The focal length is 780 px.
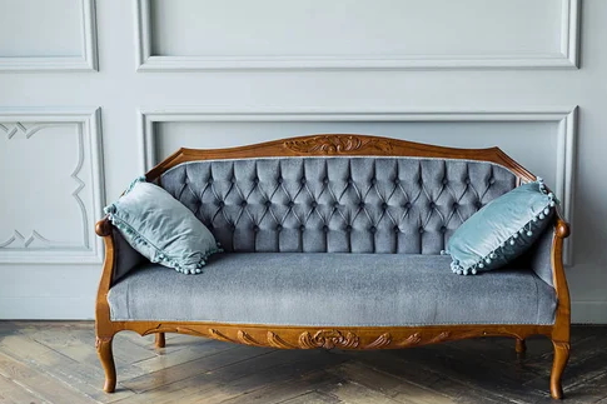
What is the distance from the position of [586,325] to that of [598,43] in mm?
1087

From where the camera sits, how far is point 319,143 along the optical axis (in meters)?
2.82

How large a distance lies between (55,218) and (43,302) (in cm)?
35

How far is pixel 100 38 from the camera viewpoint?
3.01 m

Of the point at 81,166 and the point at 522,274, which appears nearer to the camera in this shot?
the point at 522,274

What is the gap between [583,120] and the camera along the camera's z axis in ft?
9.55

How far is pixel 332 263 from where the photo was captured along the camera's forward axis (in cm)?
254

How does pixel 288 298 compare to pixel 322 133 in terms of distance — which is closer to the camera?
pixel 288 298

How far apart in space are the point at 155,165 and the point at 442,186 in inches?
44.1

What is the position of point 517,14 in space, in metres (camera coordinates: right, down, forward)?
(0.80, -0.70, 2.89)

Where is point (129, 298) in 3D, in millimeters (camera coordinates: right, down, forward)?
(-538, 298, 2422)

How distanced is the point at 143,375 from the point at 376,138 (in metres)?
1.15

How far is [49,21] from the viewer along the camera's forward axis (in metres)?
3.03

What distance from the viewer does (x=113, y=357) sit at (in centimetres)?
259

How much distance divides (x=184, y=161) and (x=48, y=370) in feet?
2.82

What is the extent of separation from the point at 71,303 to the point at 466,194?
1.63 m

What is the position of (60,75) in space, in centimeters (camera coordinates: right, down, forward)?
(-94, -49, 304)

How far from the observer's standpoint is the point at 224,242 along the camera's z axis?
2.80 metres

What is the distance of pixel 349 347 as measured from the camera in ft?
7.77

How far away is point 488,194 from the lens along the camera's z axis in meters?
2.72
